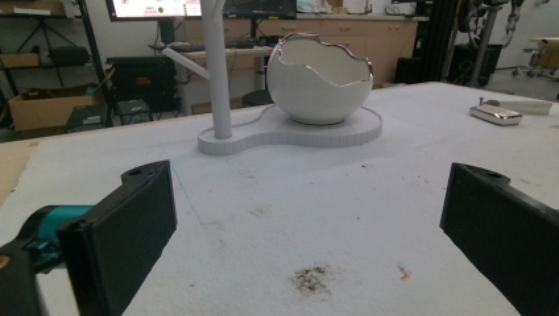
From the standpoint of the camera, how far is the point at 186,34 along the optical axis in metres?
2.317

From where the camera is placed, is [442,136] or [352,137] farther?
[442,136]

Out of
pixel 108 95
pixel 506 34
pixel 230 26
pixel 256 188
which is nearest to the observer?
pixel 256 188

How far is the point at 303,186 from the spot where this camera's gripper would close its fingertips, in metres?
0.146

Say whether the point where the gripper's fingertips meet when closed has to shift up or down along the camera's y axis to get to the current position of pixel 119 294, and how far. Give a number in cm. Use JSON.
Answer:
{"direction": "down", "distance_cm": 2.3}

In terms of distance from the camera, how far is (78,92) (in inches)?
85.35

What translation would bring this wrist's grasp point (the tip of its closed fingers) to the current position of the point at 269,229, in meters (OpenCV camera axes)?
(-0.017, 0.044, 0.091)

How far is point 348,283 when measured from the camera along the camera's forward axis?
162 millimetres

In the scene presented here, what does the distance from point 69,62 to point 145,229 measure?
2.982m

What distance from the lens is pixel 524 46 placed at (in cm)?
422.3

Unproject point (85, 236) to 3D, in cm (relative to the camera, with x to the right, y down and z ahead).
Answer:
(-3.7, 1.5, 5.4)

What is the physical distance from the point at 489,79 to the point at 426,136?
472.6 cm

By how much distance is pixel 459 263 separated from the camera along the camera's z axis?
0.575ft

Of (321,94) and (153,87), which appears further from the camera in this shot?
(153,87)

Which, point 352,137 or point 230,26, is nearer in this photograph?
point 352,137

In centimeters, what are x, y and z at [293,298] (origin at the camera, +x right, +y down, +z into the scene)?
(0.7, 7.6, 15.4)

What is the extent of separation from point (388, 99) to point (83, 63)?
2.742 m

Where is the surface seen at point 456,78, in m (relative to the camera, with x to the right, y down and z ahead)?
(2.217, -1.000, 3.558)

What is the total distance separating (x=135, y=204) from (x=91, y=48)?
2.947 metres

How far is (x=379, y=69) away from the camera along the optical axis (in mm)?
3391

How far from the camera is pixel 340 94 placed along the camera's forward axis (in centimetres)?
32.7

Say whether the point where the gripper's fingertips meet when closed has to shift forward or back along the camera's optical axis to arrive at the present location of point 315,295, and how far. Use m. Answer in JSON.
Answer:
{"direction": "forward", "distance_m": 0.042}

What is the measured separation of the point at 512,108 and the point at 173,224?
1.904 feet

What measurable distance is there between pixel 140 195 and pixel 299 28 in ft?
9.771

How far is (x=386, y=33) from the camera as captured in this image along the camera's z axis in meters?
3.233

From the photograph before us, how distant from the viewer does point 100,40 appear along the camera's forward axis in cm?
261.8

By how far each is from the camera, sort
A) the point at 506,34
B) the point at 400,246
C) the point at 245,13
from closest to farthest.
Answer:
the point at 400,246 → the point at 245,13 → the point at 506,34
